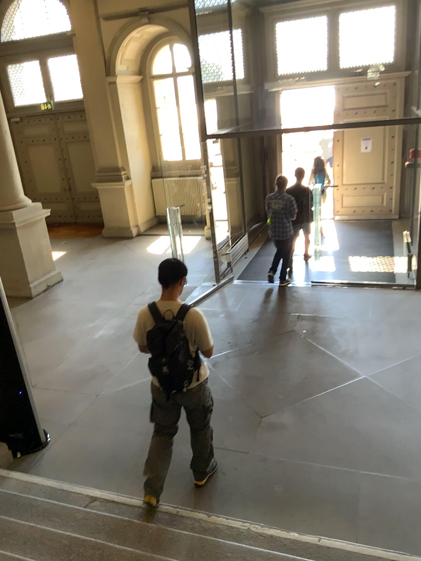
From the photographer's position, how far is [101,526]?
2955 millimetres

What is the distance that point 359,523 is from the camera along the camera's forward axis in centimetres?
314

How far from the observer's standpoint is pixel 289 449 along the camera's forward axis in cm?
390

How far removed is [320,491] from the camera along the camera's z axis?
11.3ft

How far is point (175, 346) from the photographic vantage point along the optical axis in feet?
9.75

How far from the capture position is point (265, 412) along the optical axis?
14.4 ft

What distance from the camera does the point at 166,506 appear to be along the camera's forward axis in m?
3.28

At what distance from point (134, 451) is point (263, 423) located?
1.18 meters

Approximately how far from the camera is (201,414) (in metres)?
3.46

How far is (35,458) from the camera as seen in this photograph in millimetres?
4004

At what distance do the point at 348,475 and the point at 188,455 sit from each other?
1.30 metres

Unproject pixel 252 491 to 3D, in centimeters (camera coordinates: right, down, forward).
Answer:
(32, 163, 351)

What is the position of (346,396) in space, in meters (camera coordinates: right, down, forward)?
(1.31, 1.17, 4.46)

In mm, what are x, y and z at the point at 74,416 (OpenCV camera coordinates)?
(-1316, 1386, 4547)
